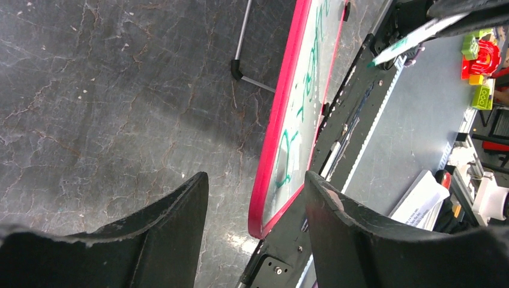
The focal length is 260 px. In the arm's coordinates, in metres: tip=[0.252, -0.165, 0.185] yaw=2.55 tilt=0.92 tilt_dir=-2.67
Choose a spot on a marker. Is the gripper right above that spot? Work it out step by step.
Marker: pixel (435, 25)
Where the gripper would land: (255, 177)
Error right in the picture ≈ 0.135 m
Error up in the picture ≈ 0.098 m
Picture right, in the arm's axes = (cos(yaw), sin(yaw)) = (cos(2.55), sin(2.55)) = (-0.830, 0.558)
Picture up, in the arm's axes = (-sin(yaw), cos(yaw)) = (-0.558, -0.830)
Move = error right × picture right + error up × picture up = 0.135 × (-0.830, 0.558) + 0.098 × (-0.558, -0.830) = (-0.167, -0.006) m
New position = tip + move = (0.252, -0.165) + (-0.167, -0.006) = (0.085, -0.171) m
Distance to move = √((-0.167)² + (-0.006)²) = 0.167 m
Lined up (within 0.02 m)? 0.167 ≥ 0.02, so no
